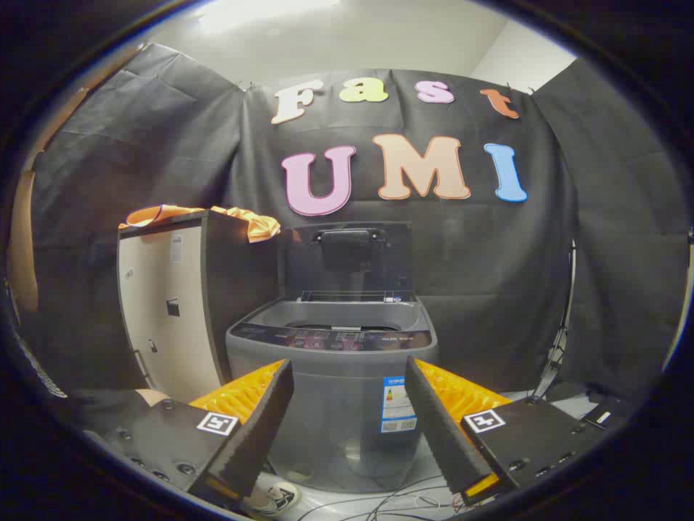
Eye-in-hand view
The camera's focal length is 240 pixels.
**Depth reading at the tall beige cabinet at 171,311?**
36.4 cm

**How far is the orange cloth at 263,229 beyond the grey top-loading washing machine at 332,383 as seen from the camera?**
20.0 cm

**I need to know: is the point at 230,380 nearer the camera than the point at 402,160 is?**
yes

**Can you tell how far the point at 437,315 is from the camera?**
76.6 cm

